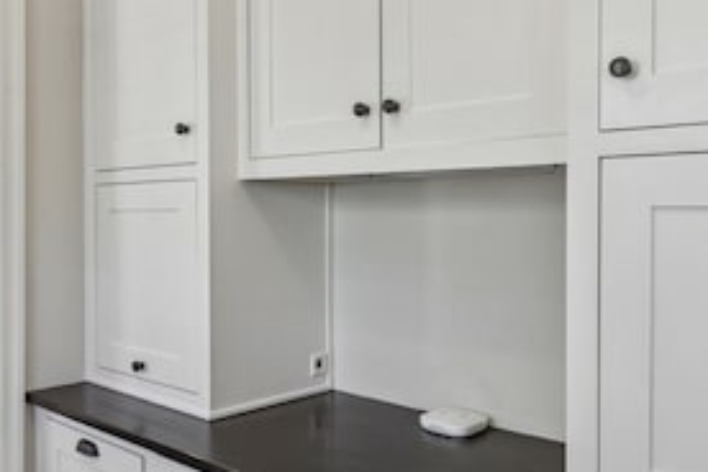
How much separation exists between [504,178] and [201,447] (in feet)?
3.06

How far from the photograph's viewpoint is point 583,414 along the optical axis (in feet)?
4.00

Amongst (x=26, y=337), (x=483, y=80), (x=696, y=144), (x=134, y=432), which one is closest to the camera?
(x=696, y=144)

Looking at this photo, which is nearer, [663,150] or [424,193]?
[663,150]

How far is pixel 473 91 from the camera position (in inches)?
58.6

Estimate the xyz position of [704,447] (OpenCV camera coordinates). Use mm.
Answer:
(481, 293, 1117)

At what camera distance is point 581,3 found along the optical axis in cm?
120

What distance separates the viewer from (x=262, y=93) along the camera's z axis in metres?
1.86

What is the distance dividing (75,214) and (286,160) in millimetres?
787

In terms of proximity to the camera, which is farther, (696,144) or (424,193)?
(424,193)

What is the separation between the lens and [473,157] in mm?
1487

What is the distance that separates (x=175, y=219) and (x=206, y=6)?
543 mm

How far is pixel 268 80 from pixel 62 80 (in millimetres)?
735

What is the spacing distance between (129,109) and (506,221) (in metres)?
1.06

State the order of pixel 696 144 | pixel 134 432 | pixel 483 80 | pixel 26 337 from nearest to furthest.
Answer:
pixel 696 144 < pixel 483 80 < pixel 134 432 < pixel 26 337

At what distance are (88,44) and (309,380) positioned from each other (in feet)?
3.88

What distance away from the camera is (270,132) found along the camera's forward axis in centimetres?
184

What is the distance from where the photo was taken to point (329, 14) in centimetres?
172

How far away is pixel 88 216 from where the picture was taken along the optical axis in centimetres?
222

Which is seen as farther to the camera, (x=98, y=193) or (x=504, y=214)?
(x=98, y=193)

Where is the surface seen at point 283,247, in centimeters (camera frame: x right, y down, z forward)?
(-20, 3, 204)

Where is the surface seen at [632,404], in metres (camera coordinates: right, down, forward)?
(0.41, 0.25, 1.18)

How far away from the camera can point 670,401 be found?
3.76ft
